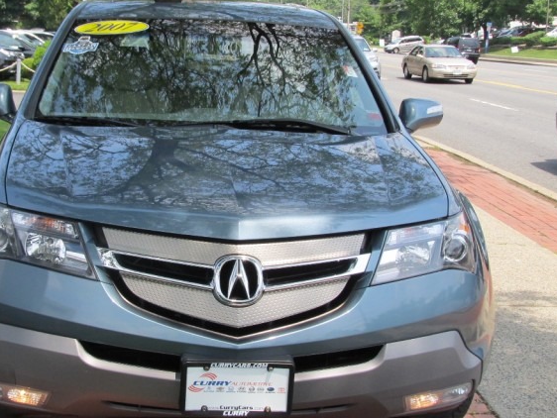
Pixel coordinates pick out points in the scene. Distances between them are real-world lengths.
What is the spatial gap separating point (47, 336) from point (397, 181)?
4.71 feet

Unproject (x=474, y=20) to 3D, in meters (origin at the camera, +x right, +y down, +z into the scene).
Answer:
(18.20, -17.70, 71.69)

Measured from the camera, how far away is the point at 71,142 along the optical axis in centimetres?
302

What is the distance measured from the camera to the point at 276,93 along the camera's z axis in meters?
3.69

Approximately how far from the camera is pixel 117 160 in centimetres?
285

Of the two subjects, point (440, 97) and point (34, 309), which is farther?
point (440, 97)

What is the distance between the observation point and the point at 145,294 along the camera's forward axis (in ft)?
8.01

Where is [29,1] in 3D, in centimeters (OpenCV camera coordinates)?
(-1876, -1566, 5458)

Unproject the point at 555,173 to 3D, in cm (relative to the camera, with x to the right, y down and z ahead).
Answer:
(374, -49, 1062)

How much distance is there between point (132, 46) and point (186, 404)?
2.06 m

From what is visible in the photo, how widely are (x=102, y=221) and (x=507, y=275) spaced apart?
4.06 m

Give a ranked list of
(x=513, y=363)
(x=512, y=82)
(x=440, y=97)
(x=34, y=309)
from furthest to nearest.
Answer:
(x=512, y=82), (x=440, y=97), (x=513, y=363), (x=34, y=309)

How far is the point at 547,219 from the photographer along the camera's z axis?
774cm

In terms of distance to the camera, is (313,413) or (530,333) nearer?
(313,413)

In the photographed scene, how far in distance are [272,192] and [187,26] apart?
163 cm

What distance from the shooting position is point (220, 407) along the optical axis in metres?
2.48

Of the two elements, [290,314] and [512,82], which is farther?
[512,82]

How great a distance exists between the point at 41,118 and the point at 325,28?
1757mm

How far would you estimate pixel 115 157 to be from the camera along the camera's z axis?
9.43ft

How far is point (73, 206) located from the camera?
2.51 m

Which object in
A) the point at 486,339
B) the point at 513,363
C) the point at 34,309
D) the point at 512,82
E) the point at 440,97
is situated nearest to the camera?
the point at 34,309

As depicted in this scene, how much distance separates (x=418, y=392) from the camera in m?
2.67

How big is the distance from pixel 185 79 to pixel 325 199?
1302 millimetres
